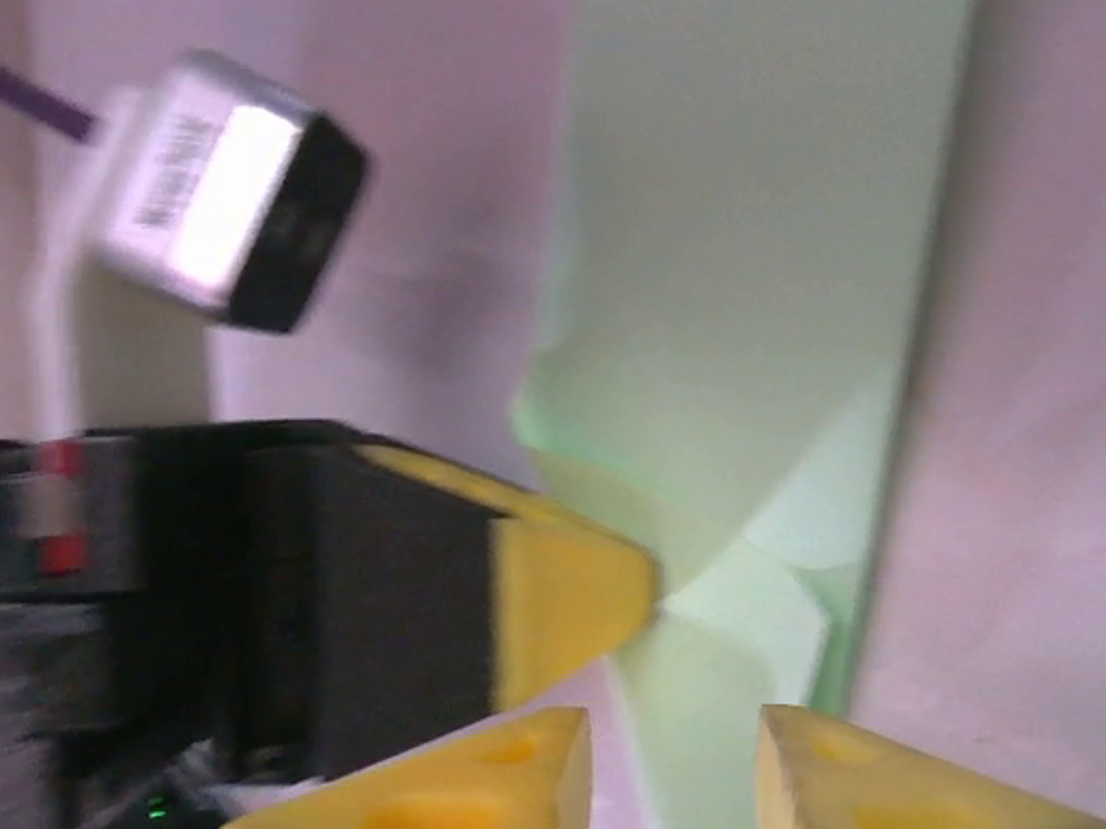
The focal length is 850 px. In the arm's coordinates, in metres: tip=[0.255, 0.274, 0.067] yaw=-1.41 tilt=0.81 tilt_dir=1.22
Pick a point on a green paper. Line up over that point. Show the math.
Green paper: pixel (760, 102)
Where the gripper would land: (920, 626)
Gap right in the image ≈ -0.032 m
Gap up in the image ≈ 0.088 m
Image right, in the arm's axes = (cos(yaw), sin(yaw)) = (cos(-1.41), sin(-1.41)) = (0.160, -0.987)
Image up, in the arm's axes = (-sin(yaw), cos(yaw)) = (0.987, 0.160)
Move = gap right × image right + gap up × image up = -0.032 × (0.160, -0.987) + 0.088 × (0.987, 0.160) = (0.082, 0.046) m
New position = tip + move = (0.255, 0.274) + (0.082, 0.046) = (0.337, 0.320) m
Distance to move = √(0.082² + 0.046²) = 0.094 m
Lined up to begin with (within 0.02 m)? 0.094 ≥ 0.02, so no
